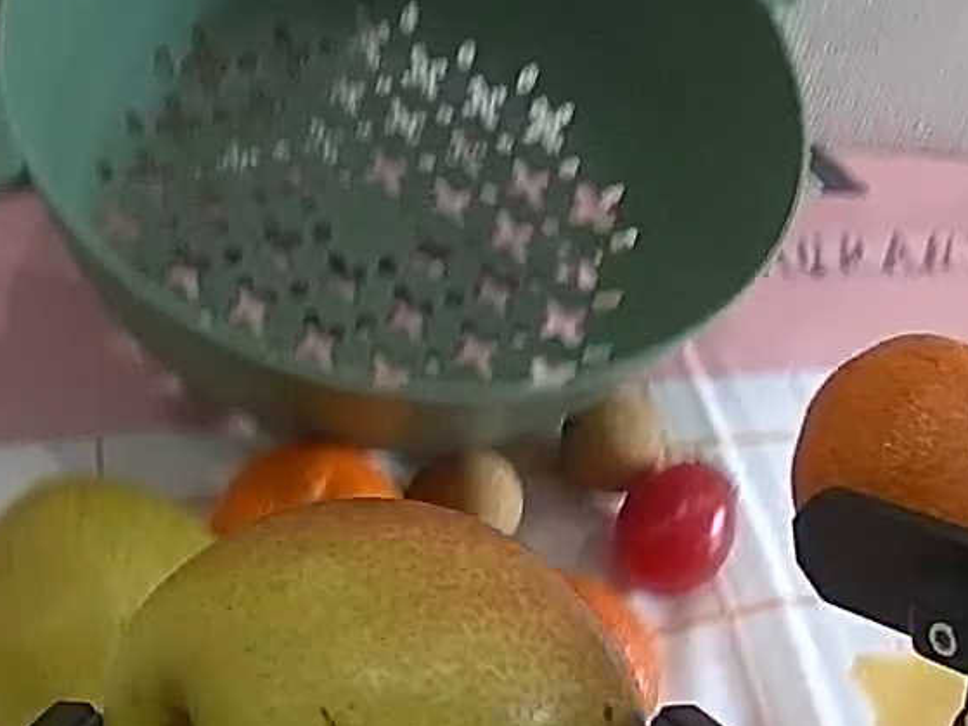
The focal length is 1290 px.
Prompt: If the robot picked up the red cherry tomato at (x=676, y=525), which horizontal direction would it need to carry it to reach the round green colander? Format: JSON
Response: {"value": "left"}

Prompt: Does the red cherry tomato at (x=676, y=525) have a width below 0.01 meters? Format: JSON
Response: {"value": false}

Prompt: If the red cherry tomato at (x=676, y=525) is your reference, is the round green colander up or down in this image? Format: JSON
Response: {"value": "up"}

